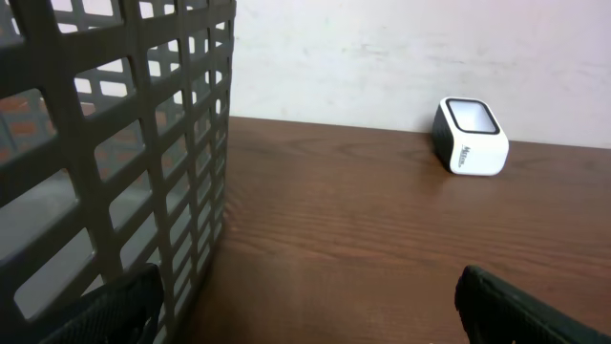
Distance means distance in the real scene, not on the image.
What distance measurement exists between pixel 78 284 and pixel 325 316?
0.684 ft

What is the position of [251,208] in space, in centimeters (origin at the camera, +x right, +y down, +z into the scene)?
(-6.8, 4.4, 37.8)

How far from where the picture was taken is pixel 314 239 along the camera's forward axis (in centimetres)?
34.2

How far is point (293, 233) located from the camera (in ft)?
1.143

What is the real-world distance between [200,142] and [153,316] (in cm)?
11.0

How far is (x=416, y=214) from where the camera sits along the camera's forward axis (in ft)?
1.289

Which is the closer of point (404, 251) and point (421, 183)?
point (404, 251)

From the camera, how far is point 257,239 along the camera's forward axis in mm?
336

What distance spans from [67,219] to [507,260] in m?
0.389

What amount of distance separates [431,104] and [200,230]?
19.86 inches

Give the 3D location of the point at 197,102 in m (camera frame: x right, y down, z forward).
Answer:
(-0.060, -0.038, 0.168)

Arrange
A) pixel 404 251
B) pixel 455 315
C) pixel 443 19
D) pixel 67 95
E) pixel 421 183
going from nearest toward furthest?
1. pixel 67 95
2. pixel 455 315
3. pixel 404 251
4. pixel 421 183
5. pixel 443 19

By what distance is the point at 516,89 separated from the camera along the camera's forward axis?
56.3 centimetres

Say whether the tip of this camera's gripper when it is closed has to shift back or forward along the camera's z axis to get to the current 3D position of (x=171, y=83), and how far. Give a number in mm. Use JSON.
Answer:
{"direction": "forward", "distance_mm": 40}

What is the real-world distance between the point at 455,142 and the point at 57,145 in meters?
0.474

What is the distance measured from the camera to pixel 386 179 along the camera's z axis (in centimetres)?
45.7

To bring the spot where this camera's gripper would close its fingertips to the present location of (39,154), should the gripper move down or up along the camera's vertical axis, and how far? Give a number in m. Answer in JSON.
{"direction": "up", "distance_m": 0.038}

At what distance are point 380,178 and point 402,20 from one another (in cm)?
27.0

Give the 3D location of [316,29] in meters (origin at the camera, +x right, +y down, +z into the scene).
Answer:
(0.015, -0.242, 0.521)

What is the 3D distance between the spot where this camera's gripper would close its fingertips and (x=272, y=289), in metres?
0.206

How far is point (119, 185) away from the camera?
4.39 inches

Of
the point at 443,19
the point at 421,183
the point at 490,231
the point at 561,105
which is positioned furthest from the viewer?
the point at 561,105

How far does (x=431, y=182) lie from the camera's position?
17.98 inches

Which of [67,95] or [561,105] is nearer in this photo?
[67,95]

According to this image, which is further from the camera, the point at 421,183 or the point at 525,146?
the point at 525,146

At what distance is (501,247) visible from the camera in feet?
1.157

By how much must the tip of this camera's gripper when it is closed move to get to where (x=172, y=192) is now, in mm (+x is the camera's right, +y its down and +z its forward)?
(-70, -23, 66)
